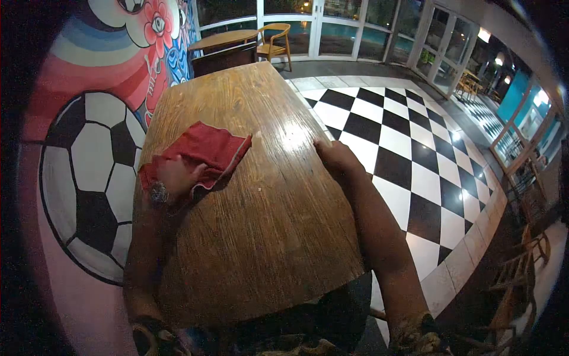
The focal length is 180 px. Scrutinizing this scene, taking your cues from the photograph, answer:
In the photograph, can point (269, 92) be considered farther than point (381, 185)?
No

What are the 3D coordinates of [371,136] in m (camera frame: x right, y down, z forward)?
(0.745, -0.437, 1.640)

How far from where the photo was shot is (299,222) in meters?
0.395

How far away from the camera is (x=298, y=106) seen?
24.44 inches

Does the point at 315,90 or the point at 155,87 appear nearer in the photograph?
the point at 155,87

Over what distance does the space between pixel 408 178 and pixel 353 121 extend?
2.637 ft

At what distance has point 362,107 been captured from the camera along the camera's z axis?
1889mm

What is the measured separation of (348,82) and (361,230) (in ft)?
7.753

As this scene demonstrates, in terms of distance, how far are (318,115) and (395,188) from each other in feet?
3.285

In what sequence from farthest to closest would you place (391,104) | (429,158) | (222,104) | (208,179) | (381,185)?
(391,104) → (429,158) → (381,185) → (222,104) → (208,179)

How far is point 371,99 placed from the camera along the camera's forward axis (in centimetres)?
202.0

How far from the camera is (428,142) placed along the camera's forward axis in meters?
1.616

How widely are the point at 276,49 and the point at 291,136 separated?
2179mm

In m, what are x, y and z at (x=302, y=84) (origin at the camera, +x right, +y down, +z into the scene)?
(0.087, -1.237, 2.103)

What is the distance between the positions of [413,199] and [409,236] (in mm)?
425

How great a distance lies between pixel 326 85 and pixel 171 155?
2142mm

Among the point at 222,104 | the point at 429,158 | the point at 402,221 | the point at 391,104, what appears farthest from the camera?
the point at 391,104

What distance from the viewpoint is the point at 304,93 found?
6.481 ft

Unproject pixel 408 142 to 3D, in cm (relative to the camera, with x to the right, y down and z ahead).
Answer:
(120.3, -41.4, 164.1)

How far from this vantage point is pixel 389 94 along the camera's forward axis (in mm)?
2107

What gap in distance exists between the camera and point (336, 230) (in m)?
0.387

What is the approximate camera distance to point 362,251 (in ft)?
1.172
